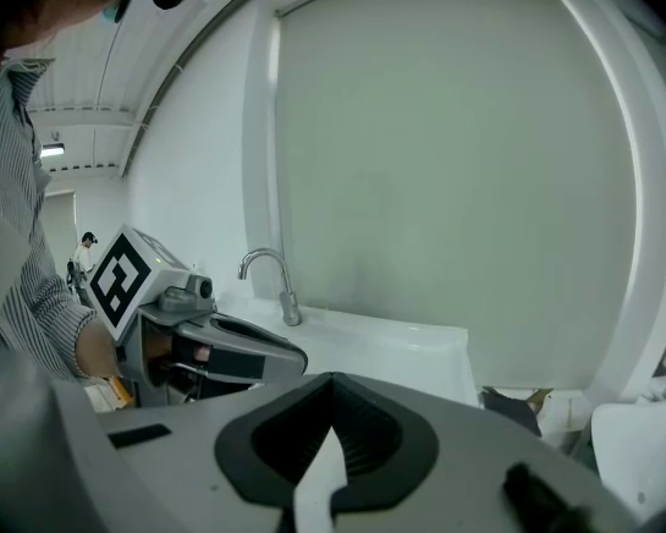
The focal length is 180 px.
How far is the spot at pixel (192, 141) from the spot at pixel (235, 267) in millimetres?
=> roughly 859 mm
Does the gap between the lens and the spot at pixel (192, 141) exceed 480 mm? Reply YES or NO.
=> YES
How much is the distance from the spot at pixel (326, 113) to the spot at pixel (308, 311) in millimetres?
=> roughly 792 mm
